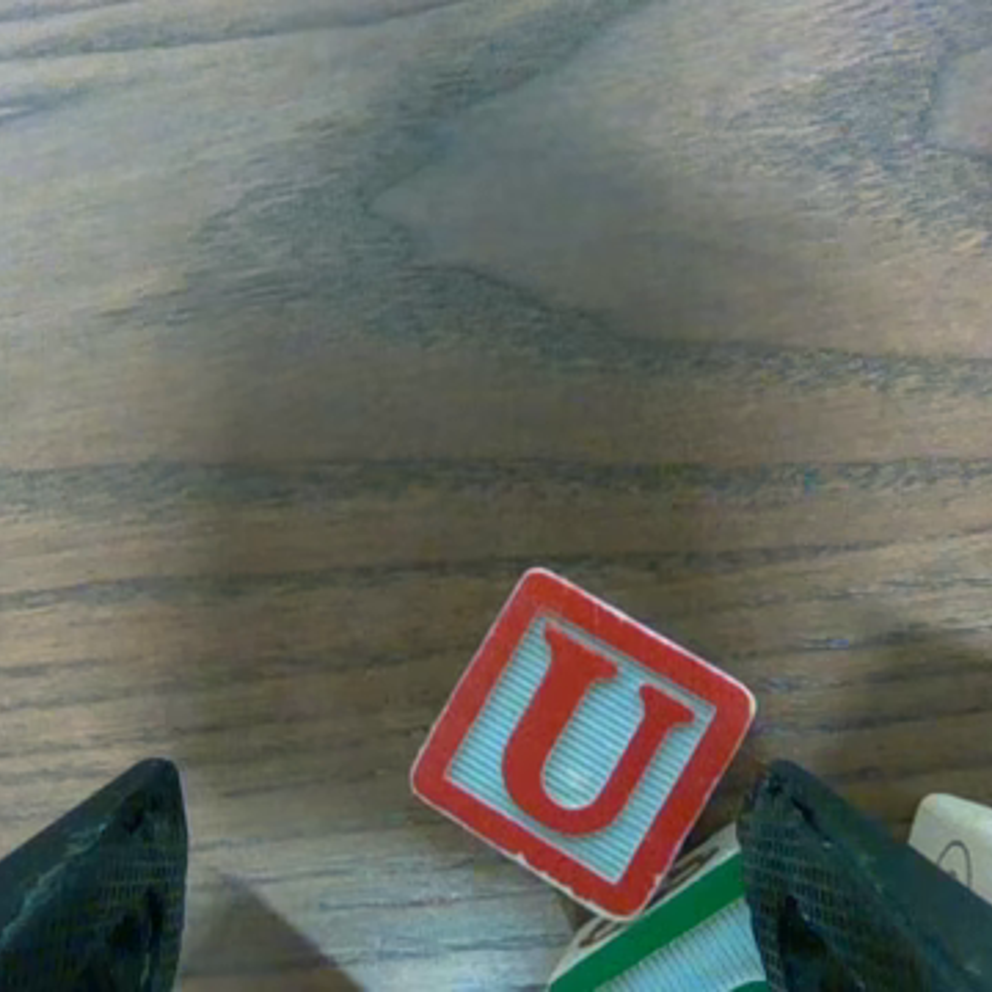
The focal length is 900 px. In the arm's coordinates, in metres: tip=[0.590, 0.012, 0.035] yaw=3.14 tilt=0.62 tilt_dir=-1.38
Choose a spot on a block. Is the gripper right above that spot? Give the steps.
Block: pixel (591, 728)
Going straight down, the gripper lands at: (458, 801)
Gap right in the picture ≈ 0.015 m
Gap up in the picture ≈ 0.009 m
Picture right, in the arm's axes = (cos(yaw), sin(yaw)) = (cos(3.14), sin(3.14)) = (-1.000, 0.002)
Picture up, in the arm's axes = (-sin(yaw), cos(yaw)) = (-0.002, -1.000)
Move = gap right * picture right + gap up * picture up = 0.015 * (-1.000, 0.002) + 0.009 * (-0.002, -1.000) = (-0.015, -0.009) m
New position = tip + move = (0.590, 0.012) + (-0.015, -0.009) = (0.575, 0.003) m
Distance to move = sqrt((-0.015)^2 + (-0.009)^2) = 0.017 m
Lined up (within 0.02 m)? 0.017 < 0.02, so yes
